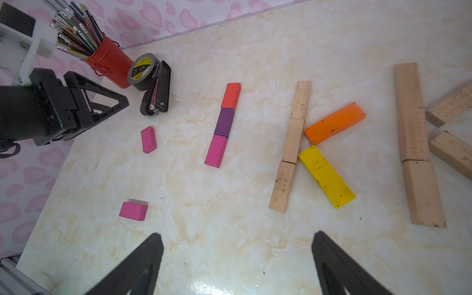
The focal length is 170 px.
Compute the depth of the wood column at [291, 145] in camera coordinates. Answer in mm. 283 mm
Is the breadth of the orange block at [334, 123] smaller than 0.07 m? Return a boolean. True
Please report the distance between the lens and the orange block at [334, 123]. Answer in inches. 10.7 in
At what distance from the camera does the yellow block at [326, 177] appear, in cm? 24.9 cm
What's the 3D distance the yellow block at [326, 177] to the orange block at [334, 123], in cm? 8.6 cm
